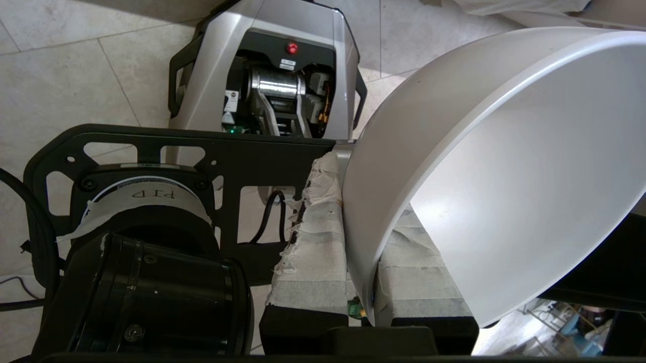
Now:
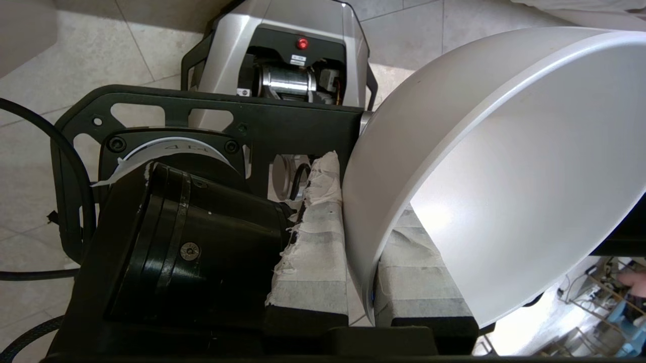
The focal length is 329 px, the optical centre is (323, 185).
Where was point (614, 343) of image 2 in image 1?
[570, 353]
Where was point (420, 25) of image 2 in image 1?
[352, 16]
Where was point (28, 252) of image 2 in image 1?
out of view
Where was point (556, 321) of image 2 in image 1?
[513, 331]
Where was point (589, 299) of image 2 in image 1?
[547, 310]
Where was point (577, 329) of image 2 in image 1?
[535, 339]
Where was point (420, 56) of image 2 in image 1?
hidden
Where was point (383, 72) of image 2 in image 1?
hidden
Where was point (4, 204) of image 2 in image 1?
out of view
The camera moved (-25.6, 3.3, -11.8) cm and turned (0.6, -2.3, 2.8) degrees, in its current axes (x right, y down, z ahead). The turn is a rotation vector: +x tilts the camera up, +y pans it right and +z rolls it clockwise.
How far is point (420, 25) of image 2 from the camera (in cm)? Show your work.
In image 1: (352, 16)
Lens distortion: small
Without the rotation = (352, 16) rotated by (-0.6, 2.3, -2.8) degrees = (357, 18)
Shift in x = 357 - 420 = -63 px
Pixels from centre = 357 - 323 = 34 px
Depth = (focal length * move right - pixels from centre * move ahead) / shift = (329 * (-25.6) - 34 * (-11.8)) / (-63) = (-8422.4 - (-401.2)) / (-63) = -8021.2 / (-63) = 127.3 cm
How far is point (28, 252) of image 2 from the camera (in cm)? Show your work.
In image 1: out of view, so can't triangulate
Estimated depth: about 112.9 cm
